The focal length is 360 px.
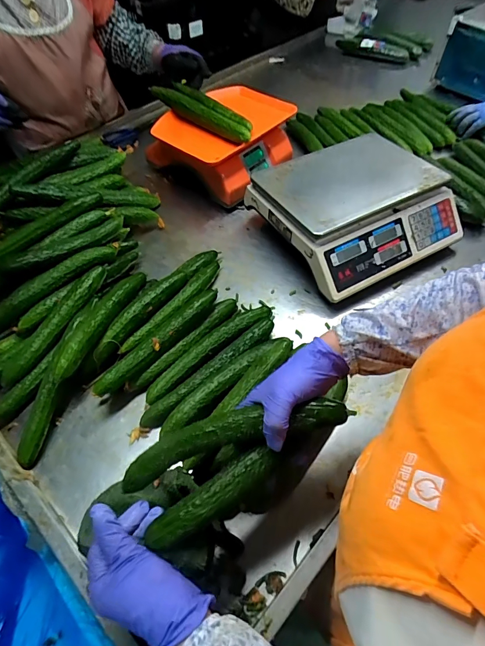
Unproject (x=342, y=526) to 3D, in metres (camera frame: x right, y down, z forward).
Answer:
(0.071, 0.143, 0.250)

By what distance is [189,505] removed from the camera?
34.8 cm

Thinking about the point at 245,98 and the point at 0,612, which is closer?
the point at 0,612

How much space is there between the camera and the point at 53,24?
815mm

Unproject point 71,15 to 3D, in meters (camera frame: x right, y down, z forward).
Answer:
(-0.377, -0.677, 0.824)

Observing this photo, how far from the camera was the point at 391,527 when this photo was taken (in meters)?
0.21

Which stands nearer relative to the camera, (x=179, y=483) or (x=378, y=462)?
(x=378, y=462)

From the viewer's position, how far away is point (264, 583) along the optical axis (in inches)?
16.43

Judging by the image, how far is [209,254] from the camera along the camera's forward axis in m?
0.71

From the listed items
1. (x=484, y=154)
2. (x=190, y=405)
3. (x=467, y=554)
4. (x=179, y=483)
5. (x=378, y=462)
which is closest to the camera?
(x=467, y=554)

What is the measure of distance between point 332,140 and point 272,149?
0.22 m

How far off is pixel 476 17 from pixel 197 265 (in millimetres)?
1005

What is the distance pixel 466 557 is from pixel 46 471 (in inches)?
20.38

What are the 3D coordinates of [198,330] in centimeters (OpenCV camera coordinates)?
(-7.3, 1.3, 60.8)

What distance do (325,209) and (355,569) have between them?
0.56 meters

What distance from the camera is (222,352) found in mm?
578

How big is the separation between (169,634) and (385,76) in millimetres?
1527

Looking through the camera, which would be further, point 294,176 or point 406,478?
point 294,176

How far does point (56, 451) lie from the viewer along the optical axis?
0.52 meters

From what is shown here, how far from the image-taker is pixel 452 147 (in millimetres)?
925

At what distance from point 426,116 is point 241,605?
1142 mm

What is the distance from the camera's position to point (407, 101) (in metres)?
0.99

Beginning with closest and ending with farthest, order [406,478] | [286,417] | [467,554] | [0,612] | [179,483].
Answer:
1. [467,554]
2. [406,478]
3. [286,417]
4. [179,483]
5. [0,612]
